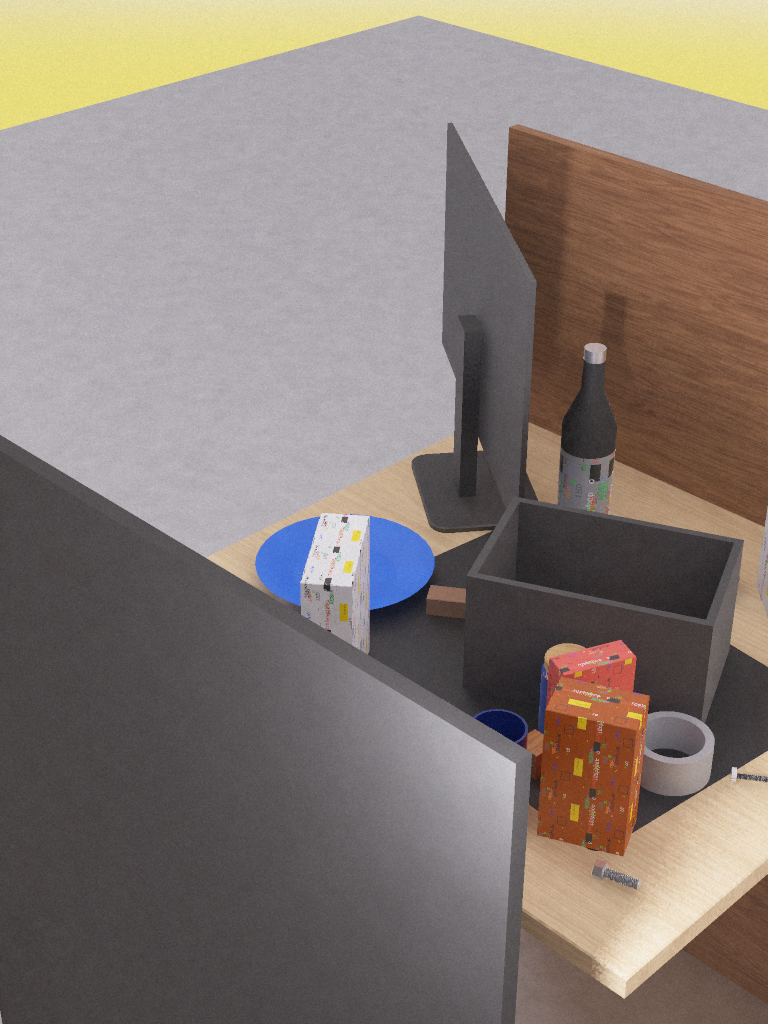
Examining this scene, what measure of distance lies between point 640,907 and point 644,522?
538 mm

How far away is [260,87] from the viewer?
7107 millimetres

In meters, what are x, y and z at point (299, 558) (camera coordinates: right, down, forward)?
(-0.119, 0.065, 2.392)

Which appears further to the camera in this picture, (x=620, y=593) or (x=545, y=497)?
(x=545, y=497)

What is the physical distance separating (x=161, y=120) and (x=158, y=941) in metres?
5.21

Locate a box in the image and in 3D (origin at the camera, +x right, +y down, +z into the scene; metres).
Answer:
[592,765], at (0.225, 0.273, 1.837)

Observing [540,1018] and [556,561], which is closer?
[556,561]

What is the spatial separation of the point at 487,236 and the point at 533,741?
0.71 metres

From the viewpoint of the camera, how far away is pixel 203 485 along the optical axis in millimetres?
4316

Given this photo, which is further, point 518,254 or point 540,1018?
point 540,1018

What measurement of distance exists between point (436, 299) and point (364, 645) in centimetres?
325.5

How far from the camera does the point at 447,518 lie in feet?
8.12

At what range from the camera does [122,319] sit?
16.923ft

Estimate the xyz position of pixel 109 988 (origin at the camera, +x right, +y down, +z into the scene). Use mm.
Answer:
(-347, 602, 2152)

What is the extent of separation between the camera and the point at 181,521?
416.8cm

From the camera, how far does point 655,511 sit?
8.252 ft

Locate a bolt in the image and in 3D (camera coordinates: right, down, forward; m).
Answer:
(613,875), at (0.248, 0.394, 1.843)

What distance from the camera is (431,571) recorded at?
2.33 m

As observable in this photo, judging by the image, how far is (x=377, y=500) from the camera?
2.54 m
